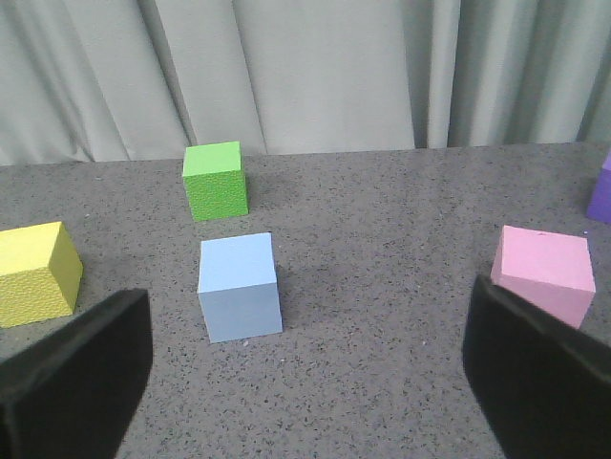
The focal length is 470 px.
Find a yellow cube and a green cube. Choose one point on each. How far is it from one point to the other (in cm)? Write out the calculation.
Yellow cube: at (41, 267), depth ≈ 38.5 cm
Green cube: at (213, 172), depth ≈ 48.4 cm
Difference in the image plane ≈ 14.7 cm
Depth difference = 48.4 - 38.5 = 9.9 cm
Distance = sqrt(difference in the image plane^2 + depth difference^2) = sqrt(14.7^2 + 9.9^2) = 17.7 cm
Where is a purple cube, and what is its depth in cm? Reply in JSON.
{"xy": [597, 207], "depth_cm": 47.1}
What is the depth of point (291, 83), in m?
0.579
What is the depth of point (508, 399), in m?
0.085
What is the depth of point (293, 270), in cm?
44.9
